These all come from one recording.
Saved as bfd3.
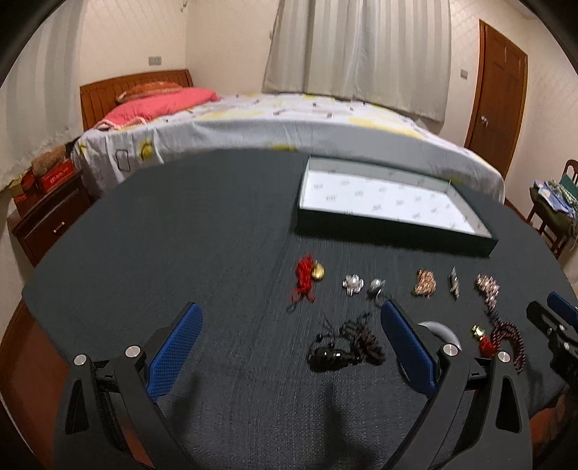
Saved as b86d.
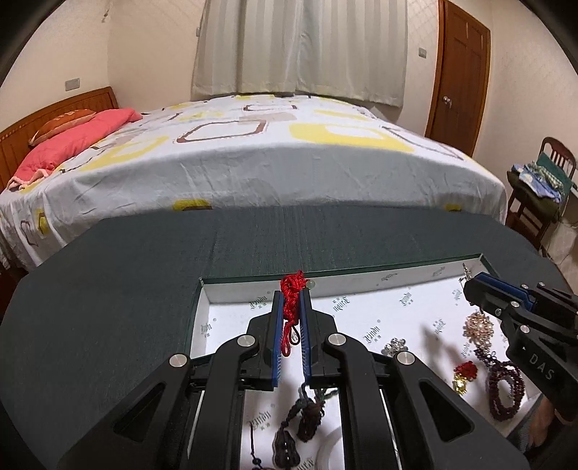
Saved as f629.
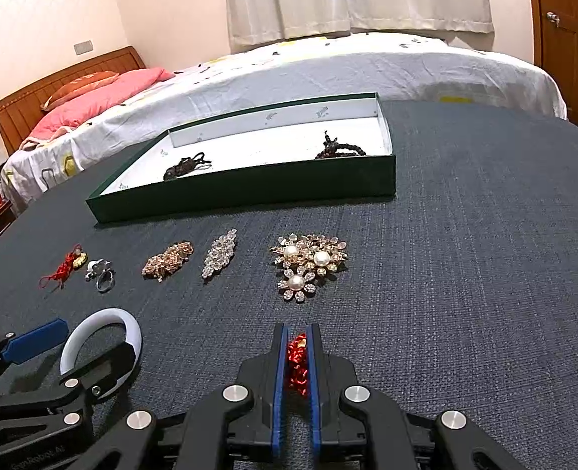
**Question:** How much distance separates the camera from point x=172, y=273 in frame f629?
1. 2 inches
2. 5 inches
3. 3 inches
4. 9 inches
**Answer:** 4. 9 inches

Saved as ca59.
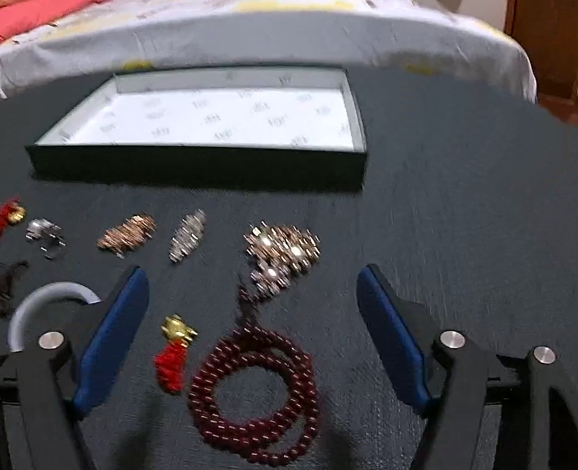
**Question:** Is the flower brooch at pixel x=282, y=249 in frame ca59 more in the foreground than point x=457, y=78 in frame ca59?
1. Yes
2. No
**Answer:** 1. Yes

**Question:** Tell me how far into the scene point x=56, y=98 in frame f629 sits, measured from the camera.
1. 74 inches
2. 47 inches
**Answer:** 2. 47 inches

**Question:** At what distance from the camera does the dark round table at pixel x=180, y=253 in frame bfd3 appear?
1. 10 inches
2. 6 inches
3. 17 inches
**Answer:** 1. 10 inches

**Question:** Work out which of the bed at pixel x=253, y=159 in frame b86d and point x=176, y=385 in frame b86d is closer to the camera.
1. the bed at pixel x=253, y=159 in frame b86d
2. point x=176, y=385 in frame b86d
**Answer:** 2. point x=176, y=385 in frame b86d

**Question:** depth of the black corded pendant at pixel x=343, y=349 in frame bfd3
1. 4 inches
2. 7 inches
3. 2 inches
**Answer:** 2. 7 inches

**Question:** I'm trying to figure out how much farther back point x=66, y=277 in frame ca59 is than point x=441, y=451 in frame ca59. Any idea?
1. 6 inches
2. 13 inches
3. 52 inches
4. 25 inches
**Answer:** 1. 6 inches

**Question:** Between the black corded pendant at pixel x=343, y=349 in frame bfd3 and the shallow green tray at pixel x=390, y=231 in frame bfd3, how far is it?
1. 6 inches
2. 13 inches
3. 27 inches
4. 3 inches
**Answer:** 1. 6 inches

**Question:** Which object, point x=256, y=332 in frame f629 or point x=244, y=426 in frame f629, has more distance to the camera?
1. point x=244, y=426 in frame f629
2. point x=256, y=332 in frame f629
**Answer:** 2. point x=256, y=332 in frame f629

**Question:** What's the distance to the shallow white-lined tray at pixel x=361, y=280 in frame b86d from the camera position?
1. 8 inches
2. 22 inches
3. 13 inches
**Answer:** 1. 8 inches

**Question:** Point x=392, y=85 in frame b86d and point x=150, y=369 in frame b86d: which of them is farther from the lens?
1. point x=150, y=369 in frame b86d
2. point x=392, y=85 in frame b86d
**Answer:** 2. point x=392, y=85 in frame b86d

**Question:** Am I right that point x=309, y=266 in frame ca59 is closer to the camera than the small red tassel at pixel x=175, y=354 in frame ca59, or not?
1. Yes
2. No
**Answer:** 2. No

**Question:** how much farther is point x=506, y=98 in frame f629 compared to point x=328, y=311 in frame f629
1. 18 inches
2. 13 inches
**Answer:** 2. 13 inches

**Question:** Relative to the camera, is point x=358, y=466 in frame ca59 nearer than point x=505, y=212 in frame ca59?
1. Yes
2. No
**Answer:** 1. Yes

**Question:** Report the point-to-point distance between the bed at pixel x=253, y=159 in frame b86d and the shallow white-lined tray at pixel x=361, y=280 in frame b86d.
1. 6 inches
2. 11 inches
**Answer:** 2. 11 inches

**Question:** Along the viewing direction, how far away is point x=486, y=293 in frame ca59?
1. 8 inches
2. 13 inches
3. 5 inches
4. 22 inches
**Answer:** 1. 8 inches

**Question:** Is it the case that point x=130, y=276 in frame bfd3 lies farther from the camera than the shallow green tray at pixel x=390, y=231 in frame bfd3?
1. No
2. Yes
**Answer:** 1. No

